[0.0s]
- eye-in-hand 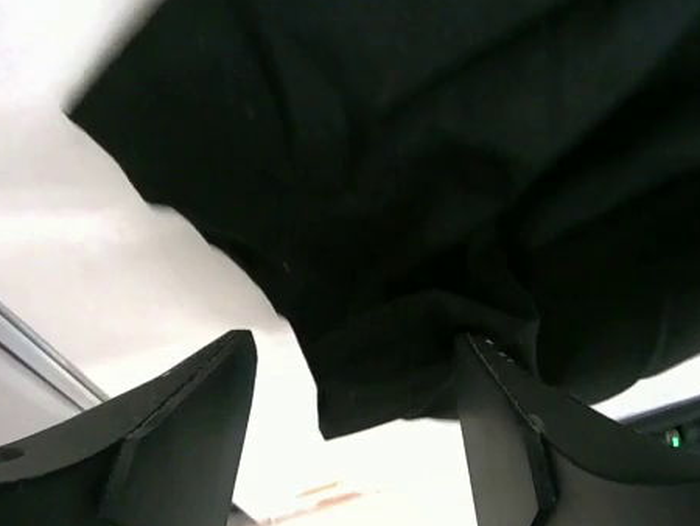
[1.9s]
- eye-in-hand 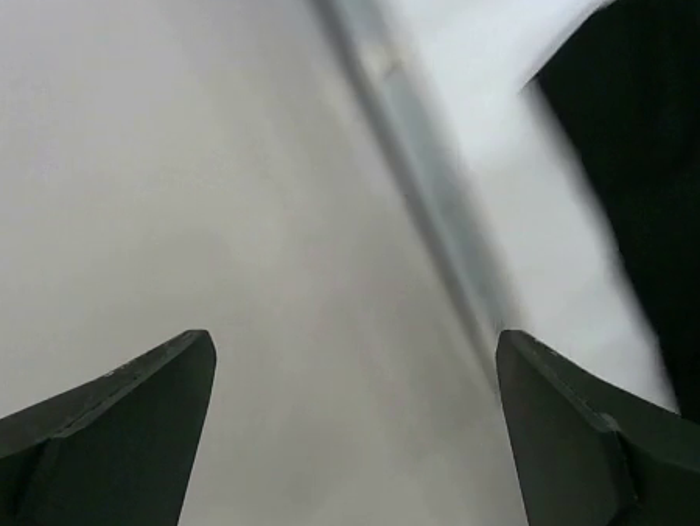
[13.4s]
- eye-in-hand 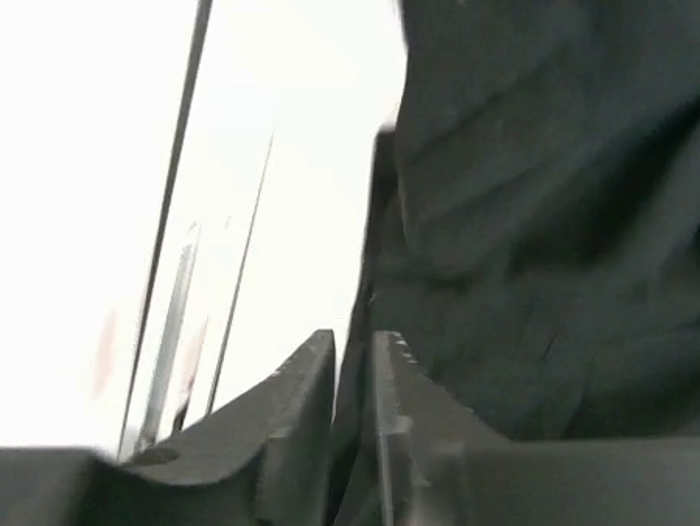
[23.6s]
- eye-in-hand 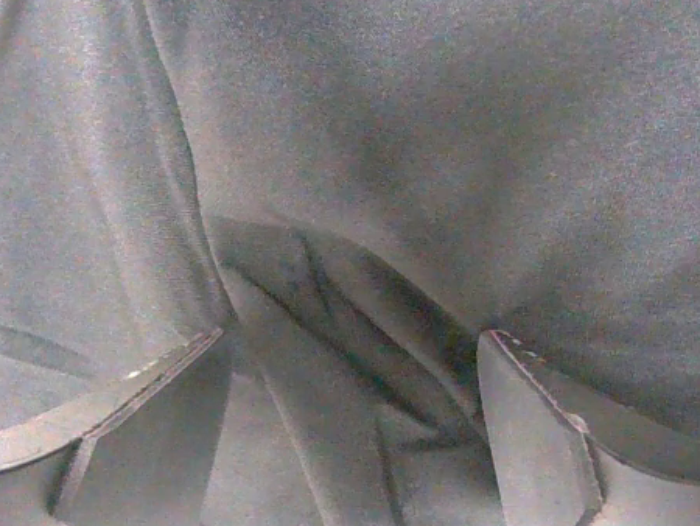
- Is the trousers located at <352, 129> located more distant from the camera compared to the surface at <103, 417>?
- yes
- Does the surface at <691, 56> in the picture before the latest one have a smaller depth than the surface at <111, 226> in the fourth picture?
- no
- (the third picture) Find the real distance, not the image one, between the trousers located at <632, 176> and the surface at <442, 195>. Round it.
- approx. 3 inches
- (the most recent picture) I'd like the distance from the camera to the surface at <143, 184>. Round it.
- approx. 6 inches
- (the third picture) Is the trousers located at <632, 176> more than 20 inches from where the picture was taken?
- no
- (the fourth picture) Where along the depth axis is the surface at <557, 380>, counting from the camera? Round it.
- approx. 4 inches
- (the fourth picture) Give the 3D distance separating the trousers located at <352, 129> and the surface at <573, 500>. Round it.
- approx. 3 inches
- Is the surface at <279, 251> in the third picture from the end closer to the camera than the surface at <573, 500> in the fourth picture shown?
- no
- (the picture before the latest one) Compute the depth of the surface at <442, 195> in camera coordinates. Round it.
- approx. 10 inches
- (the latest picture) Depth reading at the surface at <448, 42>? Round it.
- approx. 5 inches
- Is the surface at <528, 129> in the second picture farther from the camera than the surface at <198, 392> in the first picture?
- yes
